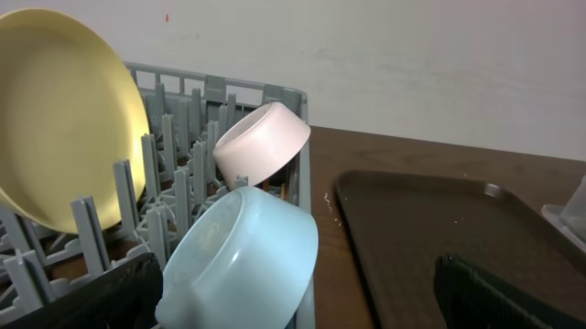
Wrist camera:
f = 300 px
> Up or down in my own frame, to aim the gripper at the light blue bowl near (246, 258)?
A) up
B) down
B) down
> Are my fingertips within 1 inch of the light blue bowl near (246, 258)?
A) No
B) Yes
A) No
